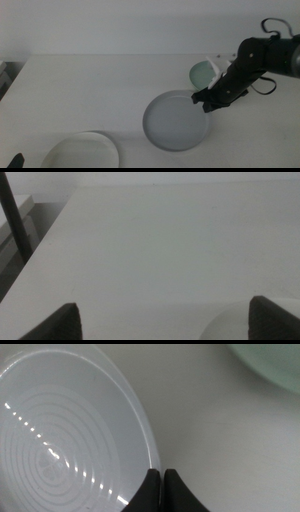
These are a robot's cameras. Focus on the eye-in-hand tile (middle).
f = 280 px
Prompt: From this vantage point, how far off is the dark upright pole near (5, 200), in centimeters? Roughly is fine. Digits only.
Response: 40

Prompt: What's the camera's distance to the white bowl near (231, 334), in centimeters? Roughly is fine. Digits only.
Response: 26

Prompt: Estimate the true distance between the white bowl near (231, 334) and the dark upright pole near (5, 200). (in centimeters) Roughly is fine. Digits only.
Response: 35

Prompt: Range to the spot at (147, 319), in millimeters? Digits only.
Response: 291

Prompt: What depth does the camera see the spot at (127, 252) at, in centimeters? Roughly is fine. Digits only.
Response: 40

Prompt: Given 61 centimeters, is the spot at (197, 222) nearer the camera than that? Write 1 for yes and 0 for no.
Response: 1

